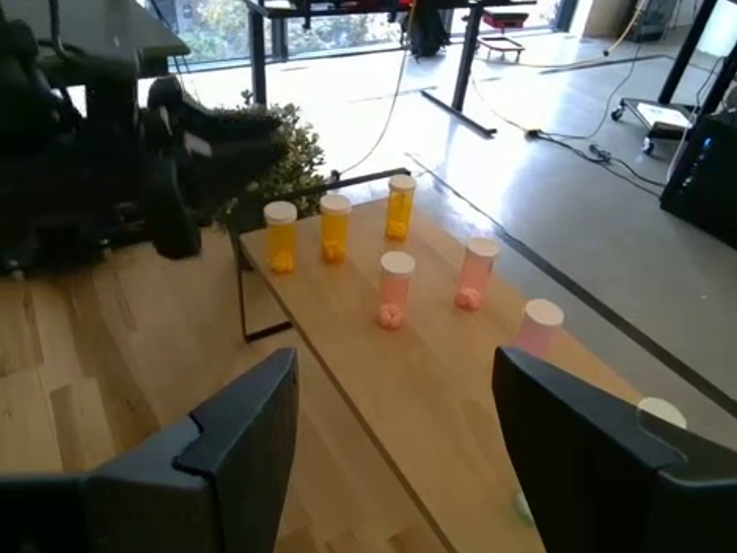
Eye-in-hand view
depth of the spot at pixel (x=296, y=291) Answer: 441 mm or so.
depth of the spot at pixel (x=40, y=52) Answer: 336 mm or so.
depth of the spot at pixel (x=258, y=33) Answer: 2346 mm or so.
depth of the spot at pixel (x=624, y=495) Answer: 64 mm or so.
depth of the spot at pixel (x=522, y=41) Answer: 4569 mm or so.
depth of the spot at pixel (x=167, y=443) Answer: 64 mm or so.
